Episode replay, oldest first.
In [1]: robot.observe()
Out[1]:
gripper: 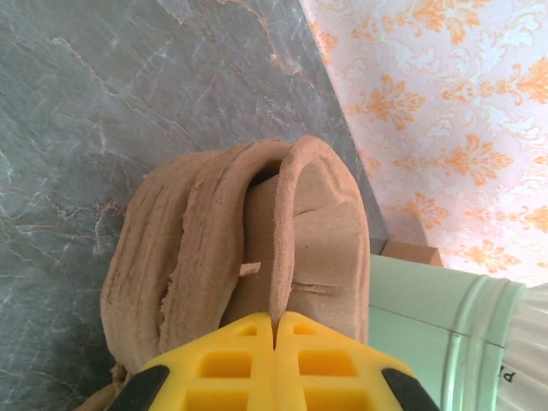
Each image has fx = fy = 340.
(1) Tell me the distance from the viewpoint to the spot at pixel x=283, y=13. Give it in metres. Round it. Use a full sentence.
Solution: In camera coordinates, the spot at pixel x=283, y=13 has a depth of 0.26 meters.
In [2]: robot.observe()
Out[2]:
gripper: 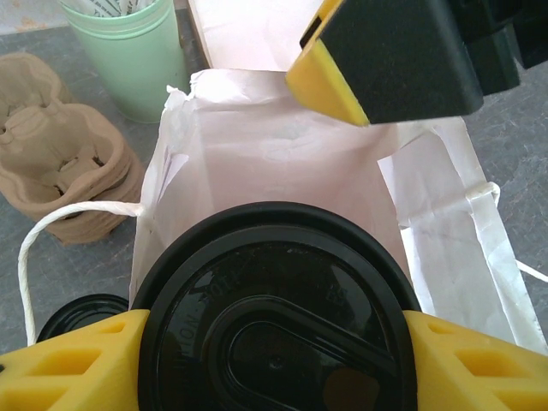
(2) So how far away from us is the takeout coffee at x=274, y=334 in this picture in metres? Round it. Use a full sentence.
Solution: The range from the camera to the takeout coffee at x=274, y=334 is 0.09 meters.
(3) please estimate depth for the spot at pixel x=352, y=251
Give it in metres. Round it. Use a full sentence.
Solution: Judging by eye, the spot at pixel x=352, y=251 is 0.09 meters from the camera.
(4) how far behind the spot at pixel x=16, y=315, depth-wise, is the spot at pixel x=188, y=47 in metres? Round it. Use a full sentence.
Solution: The distance from the camera to the spot at pixel x=188, y=47 minus the distance to the spot at pixel x=16, y=315 comes out to 0.15 meters.
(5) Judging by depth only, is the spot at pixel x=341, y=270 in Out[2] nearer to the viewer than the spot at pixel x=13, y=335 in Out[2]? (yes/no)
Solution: Yes
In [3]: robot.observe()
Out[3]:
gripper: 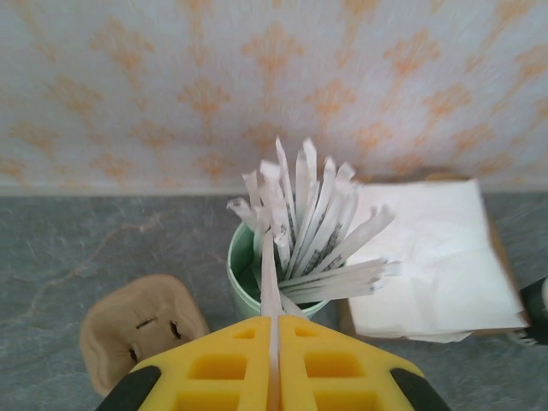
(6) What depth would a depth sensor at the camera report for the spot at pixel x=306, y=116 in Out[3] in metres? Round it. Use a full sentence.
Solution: The estimated depth of the spot at pixel x=306, y=116 in Out[3] from the camera is 0.41 meters.
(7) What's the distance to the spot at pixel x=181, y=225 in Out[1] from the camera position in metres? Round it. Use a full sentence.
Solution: The depth at the spot at pixel x=181, y=225 in Out[1] is 0.12 meters.
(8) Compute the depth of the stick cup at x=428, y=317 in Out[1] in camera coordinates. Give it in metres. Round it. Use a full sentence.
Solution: From the lens, the stick cup at x=428, y=317 in Out[1] is about 0.18 meters away.
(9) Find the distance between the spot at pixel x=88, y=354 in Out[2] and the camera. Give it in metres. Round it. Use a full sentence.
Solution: The spot at pixel x=88, y=354 in Out[2] is at a depth of 0.07 meters.
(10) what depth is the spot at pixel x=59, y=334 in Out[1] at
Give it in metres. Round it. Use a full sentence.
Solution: The spot at pixel x=59, y=334 in Out[1] has a depth from the camera of 0.16 meters.
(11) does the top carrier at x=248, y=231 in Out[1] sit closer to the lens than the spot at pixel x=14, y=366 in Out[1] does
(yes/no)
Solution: Yes
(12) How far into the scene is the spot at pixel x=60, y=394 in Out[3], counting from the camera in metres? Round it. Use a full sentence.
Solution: The spot at pixel x=60, y=394 in Out[3] sits 0.37 meters from the camera.
